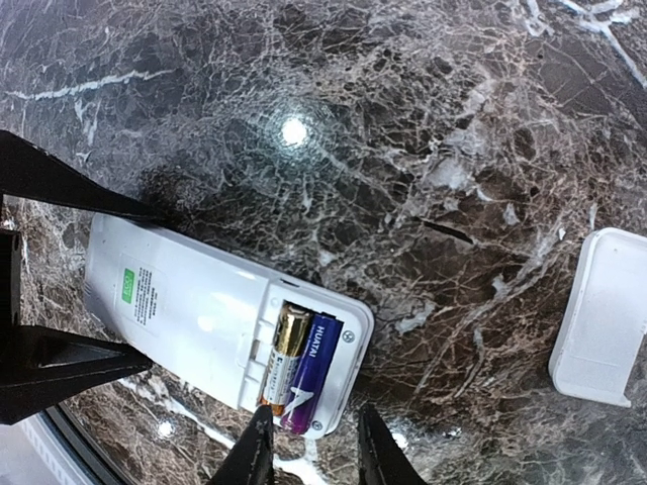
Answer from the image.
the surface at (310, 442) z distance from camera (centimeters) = 12.6
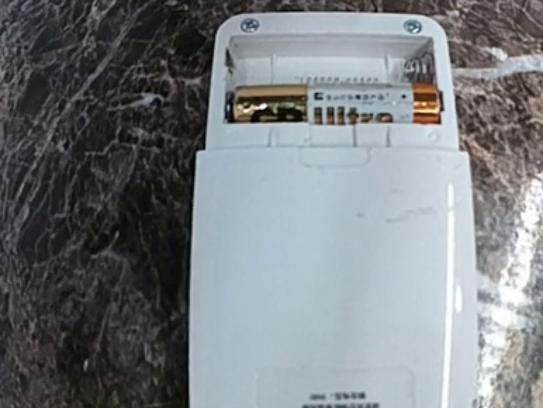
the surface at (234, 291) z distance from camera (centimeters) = 8.7
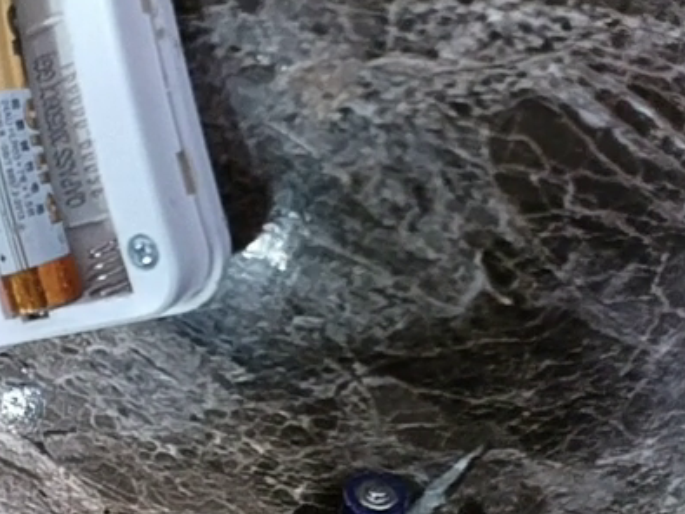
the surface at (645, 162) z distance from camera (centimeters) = 6.7
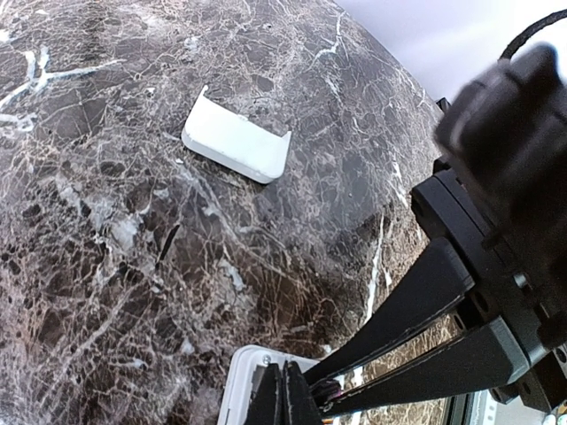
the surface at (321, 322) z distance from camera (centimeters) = 14.6
